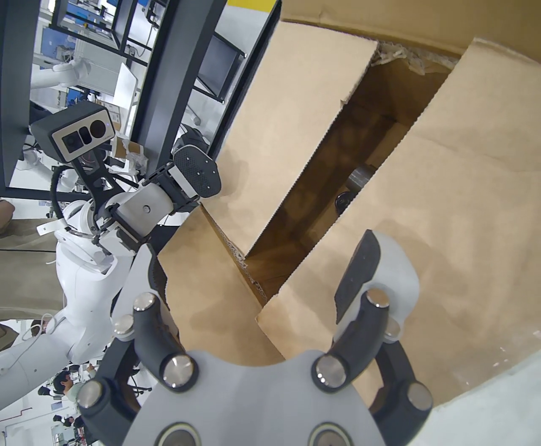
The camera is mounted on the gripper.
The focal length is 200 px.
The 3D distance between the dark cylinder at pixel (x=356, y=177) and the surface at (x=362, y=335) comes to 9 inches.
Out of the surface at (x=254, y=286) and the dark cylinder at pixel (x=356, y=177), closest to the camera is the surface at (x=254, y=286).
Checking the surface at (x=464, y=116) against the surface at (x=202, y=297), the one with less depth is the surface at (x=464, y=116).
